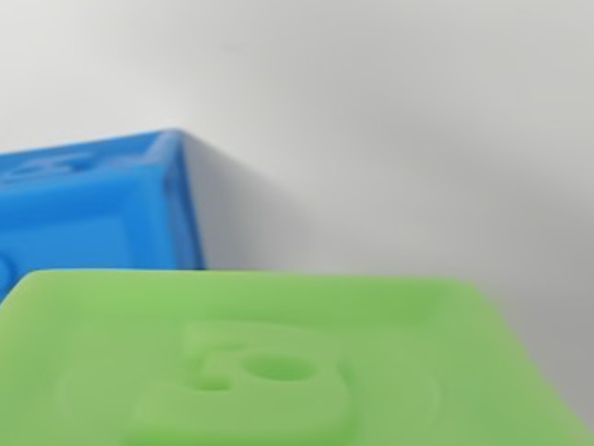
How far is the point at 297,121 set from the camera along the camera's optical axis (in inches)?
8.79

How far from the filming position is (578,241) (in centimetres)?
23.2

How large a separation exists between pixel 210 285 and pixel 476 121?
135 mm

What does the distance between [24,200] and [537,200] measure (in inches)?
4.78

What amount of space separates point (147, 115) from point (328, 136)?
0.141ft

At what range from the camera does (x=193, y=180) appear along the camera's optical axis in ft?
0.74

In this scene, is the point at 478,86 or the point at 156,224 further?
the point at 478,86

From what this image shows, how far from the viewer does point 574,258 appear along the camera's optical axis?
232 mm

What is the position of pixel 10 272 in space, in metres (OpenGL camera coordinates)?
(-0.055, -0.010, -0.178)

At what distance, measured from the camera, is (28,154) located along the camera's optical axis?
21.6 cm

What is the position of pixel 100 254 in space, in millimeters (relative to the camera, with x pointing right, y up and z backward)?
(-37, -6, -178)

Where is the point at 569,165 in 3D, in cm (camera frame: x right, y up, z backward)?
(6.5, 1.3, -22.8)

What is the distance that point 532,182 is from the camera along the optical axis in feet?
0.75

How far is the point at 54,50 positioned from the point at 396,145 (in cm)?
8.3

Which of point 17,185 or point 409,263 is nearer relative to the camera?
point 17,185

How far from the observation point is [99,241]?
0.18m

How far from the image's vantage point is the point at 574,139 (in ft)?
0.74

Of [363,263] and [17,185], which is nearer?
[17,185]

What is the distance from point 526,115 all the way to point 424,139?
0.02m

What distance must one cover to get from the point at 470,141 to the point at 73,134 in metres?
0.09

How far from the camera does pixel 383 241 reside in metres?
0.23
